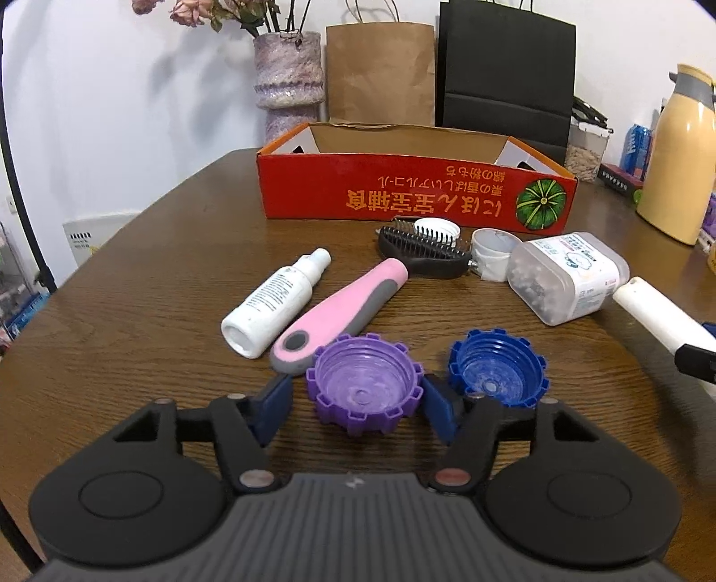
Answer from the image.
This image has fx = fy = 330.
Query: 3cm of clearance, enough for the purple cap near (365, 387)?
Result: No.
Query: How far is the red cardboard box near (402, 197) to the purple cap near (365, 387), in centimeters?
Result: 21.3
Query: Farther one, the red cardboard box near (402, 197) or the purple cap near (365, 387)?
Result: red cardboard box
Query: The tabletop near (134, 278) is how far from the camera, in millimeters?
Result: 252
